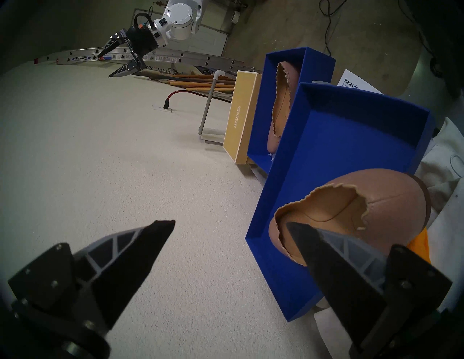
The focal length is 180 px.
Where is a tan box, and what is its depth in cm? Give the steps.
Position in the image: (247, 81)
Endpoints: (233, 161), (248, 71)
Apparent size = √((248 − 233)² + (161 − 71)²) = 91 px
Actual size ≈ 28.0 cm
Distance = focal length × actual size / apparent size = 180 × 28.0 / 91 = 55.4 cm
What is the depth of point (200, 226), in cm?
41.6
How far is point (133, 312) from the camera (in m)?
0.231
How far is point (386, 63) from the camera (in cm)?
87.8
